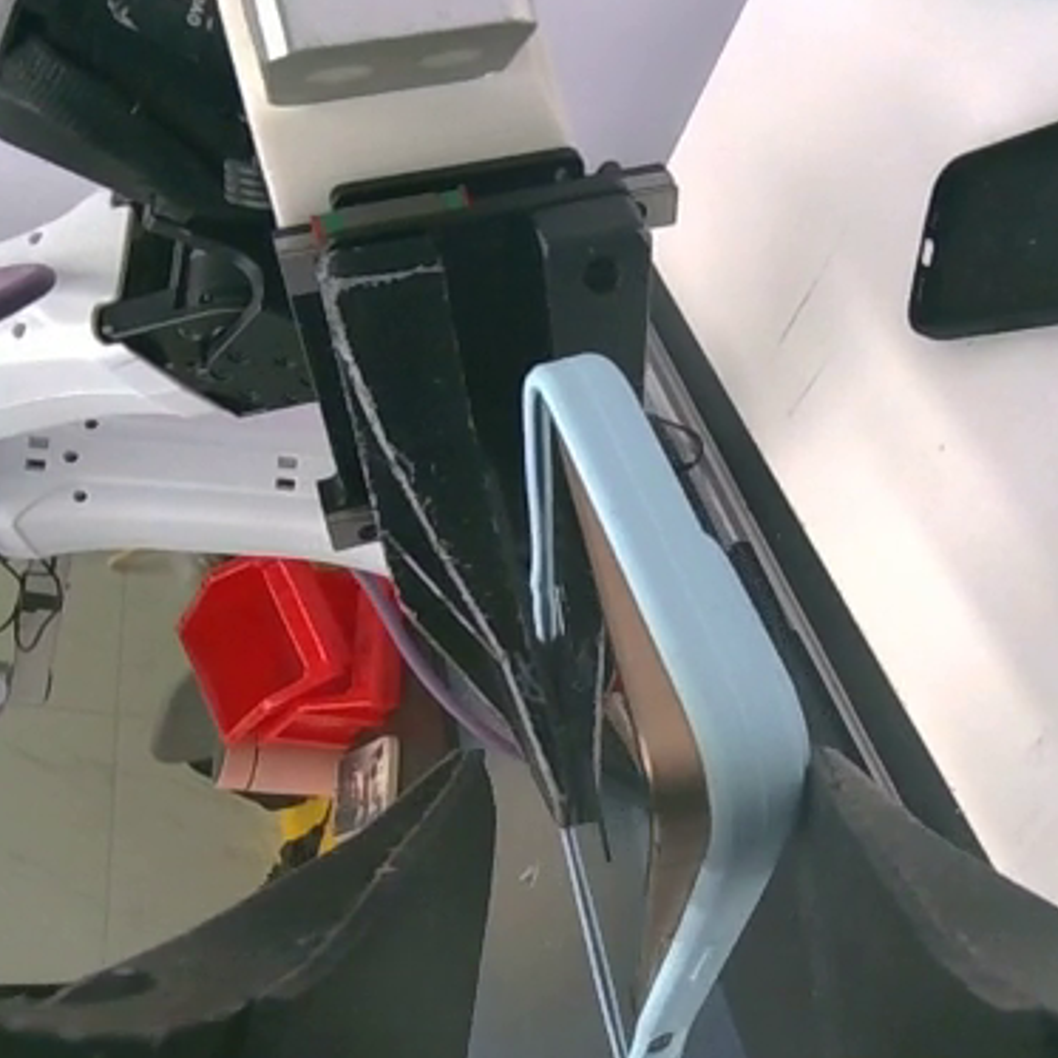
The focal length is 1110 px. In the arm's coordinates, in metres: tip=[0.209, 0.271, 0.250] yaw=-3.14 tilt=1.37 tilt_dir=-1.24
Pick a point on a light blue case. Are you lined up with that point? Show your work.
Light blue case: pixel (736, 687)
Where the gripper would land if lowered vertically: (658, 771)
Gap right in the image ≈ 0.023 m
Gap up in the image ≈ 0.005 m
Image right, in the arm's axes = (cos(yaw), sin(yaw)) = (cos(-3.14), sin(-3.14)) = (-1.000, -0.002)
Image up, in the arm's axes = (-sin(yaw), cos(yaw)) = (0.002, -1.000)
Move = gap right · image right + gap up · image up = 0.023 · (-1.000, -0.002) + 0.005 · (0.002, -1.000) = (-0.023, -0.005) m
Goal = tip + move = (0.209, 0.271) + (-0.023, -0.005) = (0.186, 0.266) m
Distance to move = √((-0.023)² + (-0.005)²) = 0.024 m
Lined up (within 0.02 m)? 0.024 ≥ 0.02, so no
